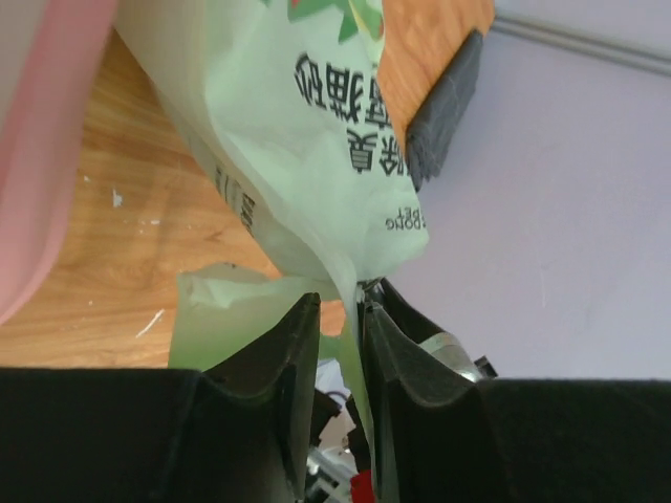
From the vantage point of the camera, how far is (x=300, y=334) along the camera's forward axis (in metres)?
0.104

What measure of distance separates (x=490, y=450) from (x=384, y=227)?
0.230 meters

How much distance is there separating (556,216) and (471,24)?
383 mm

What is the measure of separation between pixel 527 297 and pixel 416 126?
0.401 m

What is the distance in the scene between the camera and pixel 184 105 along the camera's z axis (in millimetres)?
159

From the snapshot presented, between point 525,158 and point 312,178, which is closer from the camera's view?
point 312,178

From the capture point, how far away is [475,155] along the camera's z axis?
2.769 ft

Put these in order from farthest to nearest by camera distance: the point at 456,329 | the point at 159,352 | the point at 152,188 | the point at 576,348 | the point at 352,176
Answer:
1. the point at 456,329
2. the point at 576,348
3. the point at 159,352
4. the point at 152,188
5. the point at 352,176

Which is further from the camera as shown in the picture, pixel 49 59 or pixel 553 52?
pixel 553 52

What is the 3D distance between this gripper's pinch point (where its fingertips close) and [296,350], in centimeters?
5.7

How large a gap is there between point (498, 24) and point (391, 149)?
74.0 centimetres

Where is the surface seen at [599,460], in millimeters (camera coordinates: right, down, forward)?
(19, 15, 30)

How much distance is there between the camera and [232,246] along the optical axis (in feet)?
1.429

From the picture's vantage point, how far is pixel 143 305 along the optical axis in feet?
1.200

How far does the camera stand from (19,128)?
4.95 inches

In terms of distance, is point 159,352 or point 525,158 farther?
point 525,158

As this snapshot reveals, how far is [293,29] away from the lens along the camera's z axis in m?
0.188

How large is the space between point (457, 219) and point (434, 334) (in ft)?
2.181

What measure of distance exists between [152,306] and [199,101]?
0.277 m

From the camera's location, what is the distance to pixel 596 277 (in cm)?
75.1

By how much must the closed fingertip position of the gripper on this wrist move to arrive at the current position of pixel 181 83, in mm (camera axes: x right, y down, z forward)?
(-61, -84, 6)

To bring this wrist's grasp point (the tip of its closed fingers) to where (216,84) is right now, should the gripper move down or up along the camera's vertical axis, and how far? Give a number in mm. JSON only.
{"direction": "up", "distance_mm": 82}

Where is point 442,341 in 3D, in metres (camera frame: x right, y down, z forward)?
(0.054, 0.046, 0.217)

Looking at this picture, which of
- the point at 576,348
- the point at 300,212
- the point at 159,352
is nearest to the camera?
the point at 300,212

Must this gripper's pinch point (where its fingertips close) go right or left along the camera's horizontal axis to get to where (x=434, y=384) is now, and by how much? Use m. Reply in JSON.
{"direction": "right", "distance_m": 0.018}

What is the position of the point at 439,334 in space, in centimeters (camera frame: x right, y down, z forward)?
(5.4, 4.4, 22.5)

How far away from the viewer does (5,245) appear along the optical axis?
0.485ft
